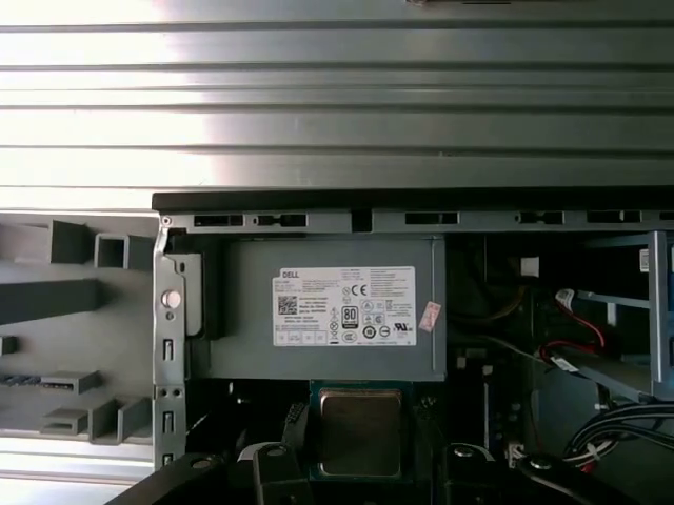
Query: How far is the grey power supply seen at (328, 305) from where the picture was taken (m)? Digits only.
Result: 0.228
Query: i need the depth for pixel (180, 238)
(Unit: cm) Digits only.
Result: 22.4
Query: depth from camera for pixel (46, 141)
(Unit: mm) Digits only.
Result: 408
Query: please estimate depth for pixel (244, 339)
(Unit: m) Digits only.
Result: 0.231
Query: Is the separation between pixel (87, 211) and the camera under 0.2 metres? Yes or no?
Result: No.
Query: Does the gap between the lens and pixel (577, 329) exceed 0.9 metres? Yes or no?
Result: No.
